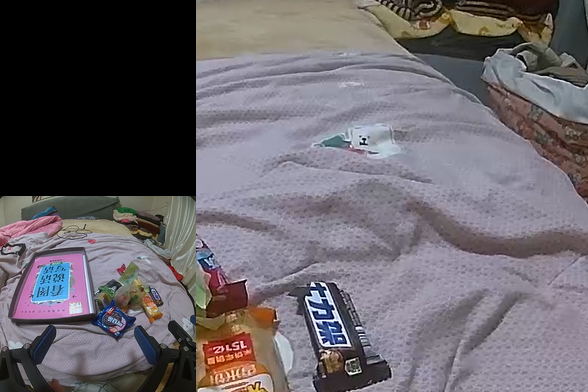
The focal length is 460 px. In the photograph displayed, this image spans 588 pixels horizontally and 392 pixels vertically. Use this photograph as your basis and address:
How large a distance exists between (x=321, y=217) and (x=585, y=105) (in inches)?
46.07

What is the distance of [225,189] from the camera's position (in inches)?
13.75

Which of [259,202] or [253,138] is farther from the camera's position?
[253,138]

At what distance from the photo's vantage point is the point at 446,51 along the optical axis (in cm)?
164.3

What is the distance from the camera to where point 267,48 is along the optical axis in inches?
33.31

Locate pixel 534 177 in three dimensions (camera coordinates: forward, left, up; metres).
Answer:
(0.439, -0.141, 0.024)

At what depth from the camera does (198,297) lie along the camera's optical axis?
20.5 cm

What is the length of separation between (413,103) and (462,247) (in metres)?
0.269

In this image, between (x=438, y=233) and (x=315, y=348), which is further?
(x=438, y=233)

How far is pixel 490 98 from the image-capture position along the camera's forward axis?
60.91 inches

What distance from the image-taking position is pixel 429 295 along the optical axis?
0.287 metres

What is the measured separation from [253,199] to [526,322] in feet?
0.667

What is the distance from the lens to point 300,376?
0.728 feet

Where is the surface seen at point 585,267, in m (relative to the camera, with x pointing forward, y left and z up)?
(0.339, -0.156, -0.046)

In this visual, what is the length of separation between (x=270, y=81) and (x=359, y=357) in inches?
18.20

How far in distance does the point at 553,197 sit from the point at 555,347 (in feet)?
0.590

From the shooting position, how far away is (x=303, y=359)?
23.3 centimetres

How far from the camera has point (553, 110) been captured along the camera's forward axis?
4.310ft

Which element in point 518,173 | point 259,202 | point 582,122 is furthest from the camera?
point 582,122

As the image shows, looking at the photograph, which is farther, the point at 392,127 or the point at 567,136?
the point at 567,136

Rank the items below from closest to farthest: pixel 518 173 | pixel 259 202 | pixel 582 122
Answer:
pixel 259 202 < pixel 518 173 < pixel 582 122

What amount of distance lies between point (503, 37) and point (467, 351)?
1.614 m

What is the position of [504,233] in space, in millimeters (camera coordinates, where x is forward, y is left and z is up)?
(341, -86, -24)
